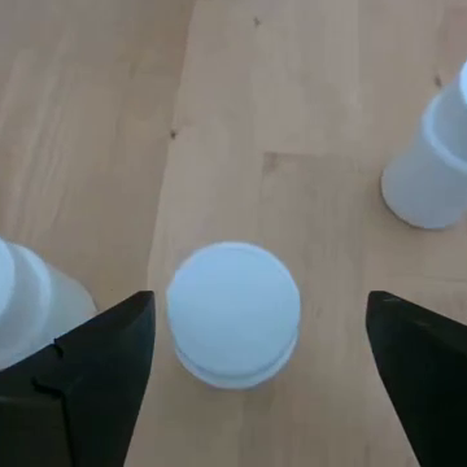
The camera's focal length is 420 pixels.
what move, relative to the hand itself, reaches the white cap at pixel <232, 289>
A rough figure will do. Say it as you would aloud.
Answer:
left: one centimetre, then up: zero centimetres, then forward: one centimetre
